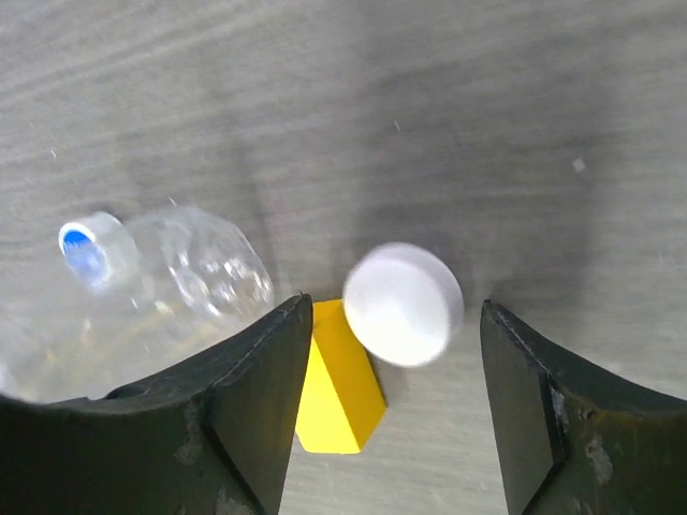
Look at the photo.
**right or left: the wider bottle position relative to gripper in the photo?**
Left.

**Given that the wider bottle won't move, must the cap at 402,289 go left or right to reach it?**
Left.

**The cap at 402,289 is staying where it is; to get the wider bottle there, must it go farther from the camera or closer to it?**
Closer.

